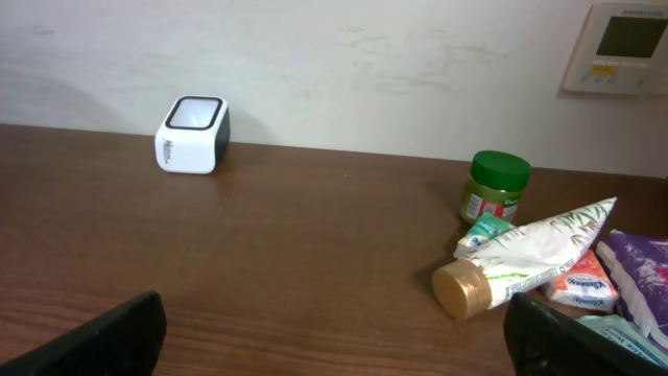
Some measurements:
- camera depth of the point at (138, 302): 0.084 metres
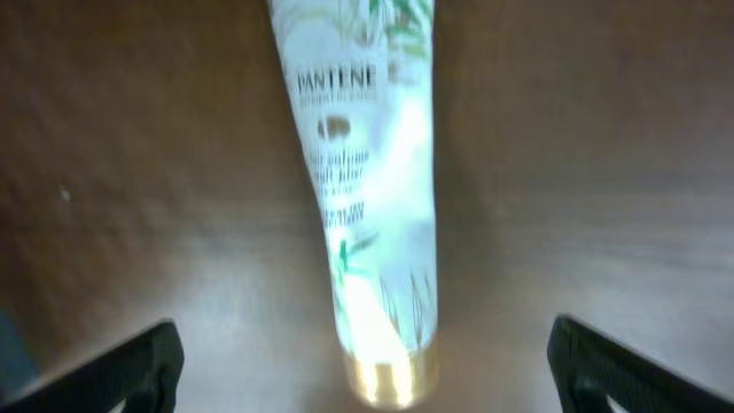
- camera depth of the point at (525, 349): 0.207 metres
